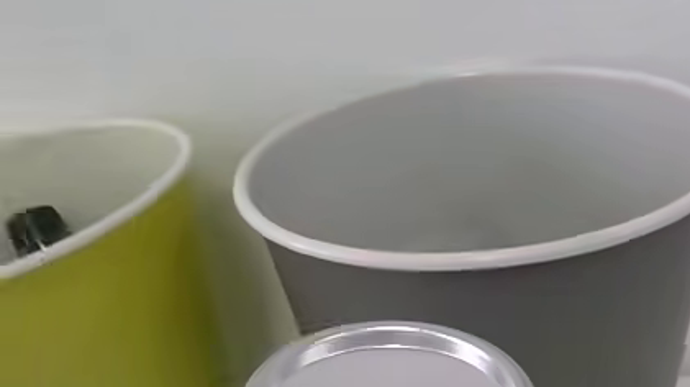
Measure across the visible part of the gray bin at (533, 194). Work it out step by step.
True size ~ 18.2 cm
Edges: (237, 199), (689, 316)
Apparent size = sqrt((689 - 237)**2 + (316 - 199)**2) = 467 px
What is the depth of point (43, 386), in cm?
25.5
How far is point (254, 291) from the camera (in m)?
0.436
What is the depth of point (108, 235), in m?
0.248
